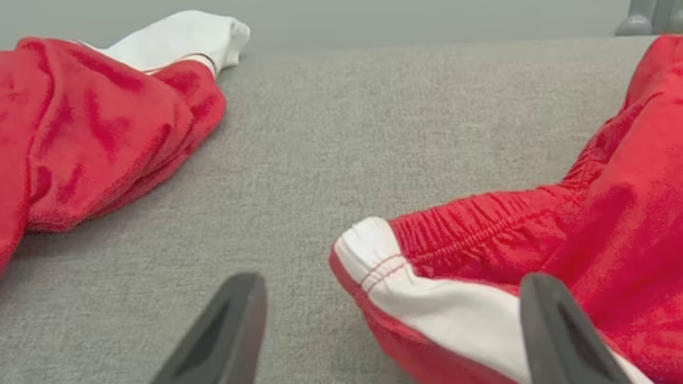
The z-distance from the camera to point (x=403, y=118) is 32 centimeters.
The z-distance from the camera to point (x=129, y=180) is 27 centimeters.
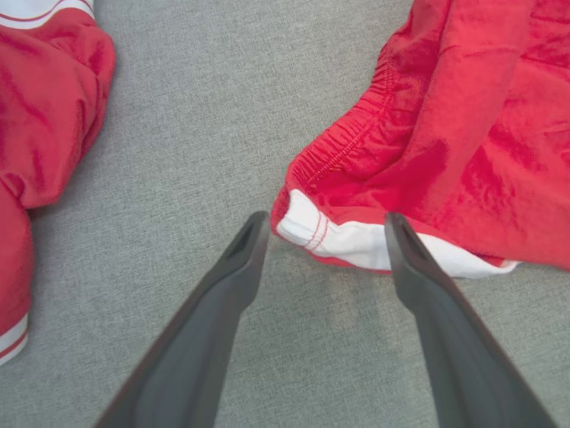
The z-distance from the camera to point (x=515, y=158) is 14 centimeters.
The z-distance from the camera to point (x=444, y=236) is 14 centimeters.
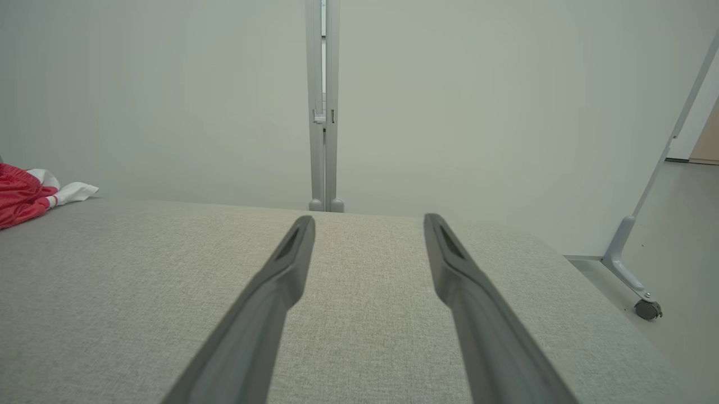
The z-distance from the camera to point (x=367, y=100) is 65 centimeters.
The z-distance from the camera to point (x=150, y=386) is 20 centimeters.
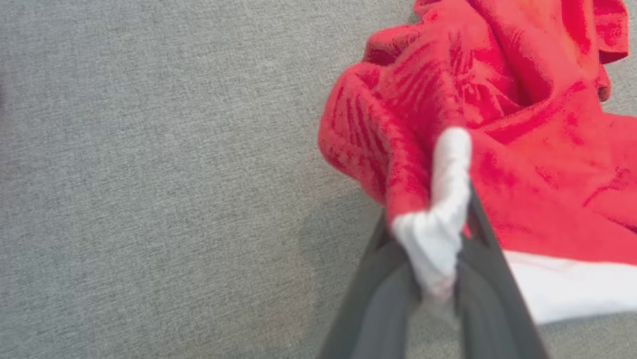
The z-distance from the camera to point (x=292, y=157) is 23 centimeters.
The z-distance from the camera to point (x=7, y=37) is 25 centimeters.
